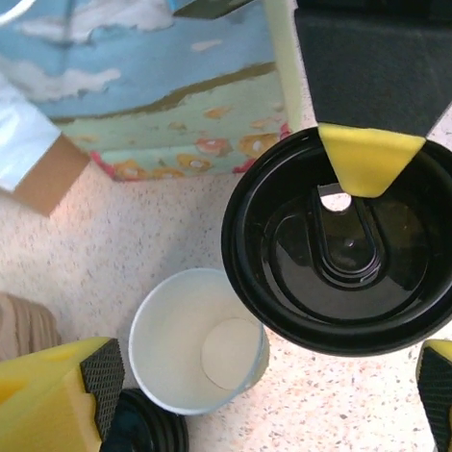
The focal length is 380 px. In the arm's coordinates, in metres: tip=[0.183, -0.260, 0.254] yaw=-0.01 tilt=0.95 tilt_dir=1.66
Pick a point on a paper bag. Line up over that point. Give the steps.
Paper bag: at (146, 77)
Going straight down, the gripper lands at: (310, 394)
Offset right in the picture ~ -0.100 m
Offset up in the picture ~ 0.201 m
Picture right, in the arm's axes = (cos(yaw), sin(yaw)) = (cos(-0.01), sin(-0.01)) = (1.000, -0.010)
Picture up, in the arm's axes = (-sin(yaw), cos(yaw)) = (0.010, 1.000)
Move = offset right * picture right + offset up * picture up = -0.100 * (1.000, -0.010) + 0.201 * (0.010, 1.000) = (-0.098, 0.202) m
New position = tip + move = (0.183, -0.260) + (-0.098, 0.202) = (0.085, -0.058) m
Distance to move = sqrt((-0.098)**2 + 0.202**2) = 0.225 m
Lined up to begin with (within 0.02 m)? 0.225 >= 0.02, so no
